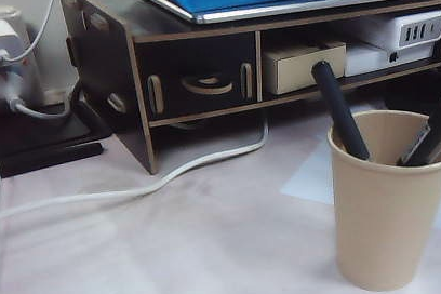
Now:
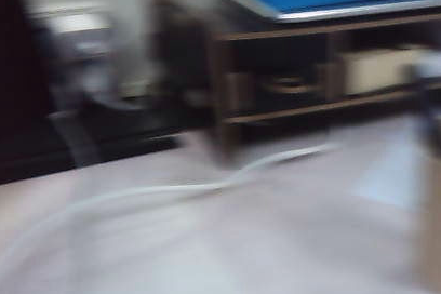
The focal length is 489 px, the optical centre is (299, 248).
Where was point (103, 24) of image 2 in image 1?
[19, 29]
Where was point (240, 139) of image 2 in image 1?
[166, 143]
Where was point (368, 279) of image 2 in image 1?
[291, 277]
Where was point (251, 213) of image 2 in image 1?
[176, 218]
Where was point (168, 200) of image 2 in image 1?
[89, 209]
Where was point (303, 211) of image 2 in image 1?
[229, 213]
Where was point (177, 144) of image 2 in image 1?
[102, 150]
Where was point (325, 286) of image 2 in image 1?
[248, 288]
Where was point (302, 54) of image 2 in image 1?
[221, 55]
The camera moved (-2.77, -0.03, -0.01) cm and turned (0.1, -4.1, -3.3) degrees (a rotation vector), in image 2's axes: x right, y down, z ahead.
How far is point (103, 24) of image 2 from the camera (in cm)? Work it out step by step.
Match in image 1: (19, 29)
Lens distortion: small
Without the rotation = (19, 29) rotated by (-0.1, 4.1, 3.3) degrees = (76, 24)
Parallax in x = 76 − 103 = -27 px
Pixels from centre = 76 − 299 = -223 px
Depth = (focal length × move right − pixels from centre × move ahead) ÷ parallax = (489 × (-2.77) − (-223) × (-0.01)) ÷ (-27) = (-1354.53 − 2.23) ÷ (-27) = -1356.76 ÷ (-27) = 50.3 cm
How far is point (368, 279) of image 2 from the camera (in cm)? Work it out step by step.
Match in image 1: (291, 277)
Lens distortion: small
Without the rotation = (291, 277) rotated by (-0.1, 4.1, 3.3) degrees = (324, 278)
Parallax in x = 324 − 368 = -44 px
Pixels from centre = 324 − 299 = 25 px
Depth = (focal length × move right − pixels from centre × move ahead) ÷ parallax = (489 × (-2.77) − 25 × (-0.01)) ÷ (-44) = (-1354.53 − (-0.25)) ÷ (-44) = -1354.28 ÷ (-44) = 30.8 cm
